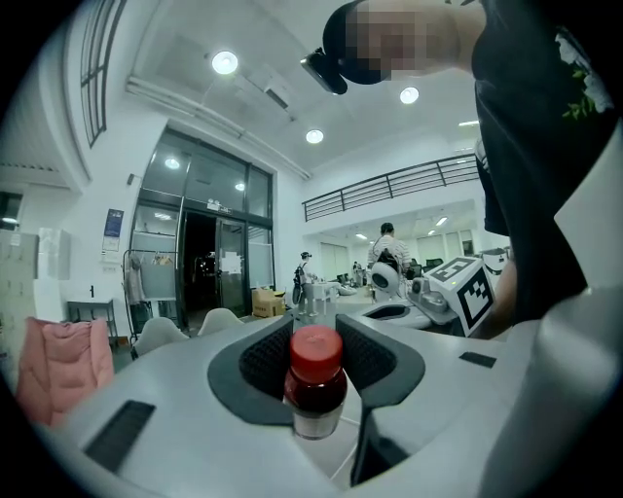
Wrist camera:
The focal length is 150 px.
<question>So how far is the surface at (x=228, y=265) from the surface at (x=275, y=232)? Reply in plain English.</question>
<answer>That's roughly 174 centimeters.</answer>
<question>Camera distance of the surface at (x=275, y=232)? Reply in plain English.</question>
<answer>Looks like 448 centimeters.</answer>
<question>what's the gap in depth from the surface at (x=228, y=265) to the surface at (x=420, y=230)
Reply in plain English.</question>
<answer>254 centimeters, approximately.</answer>
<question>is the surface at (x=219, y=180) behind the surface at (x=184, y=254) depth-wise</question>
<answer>yes</answer>
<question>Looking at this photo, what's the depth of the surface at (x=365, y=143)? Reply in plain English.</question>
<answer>Maybe 463 centimeters.</answer>
